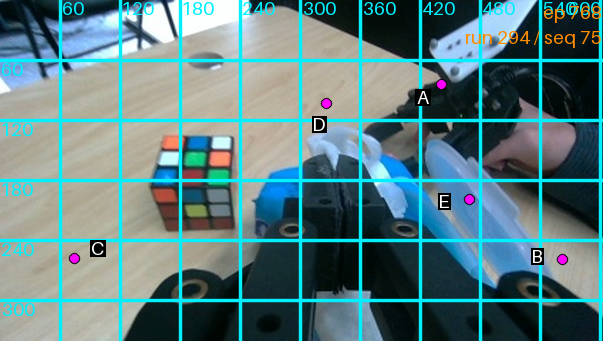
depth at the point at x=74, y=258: 23 cm
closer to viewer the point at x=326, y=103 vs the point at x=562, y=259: the point at x=562, y=259
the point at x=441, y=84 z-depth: 31 cm
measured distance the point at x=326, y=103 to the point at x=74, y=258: 31 cm
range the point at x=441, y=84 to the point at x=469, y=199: 19 cm
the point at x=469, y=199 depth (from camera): 16 cm
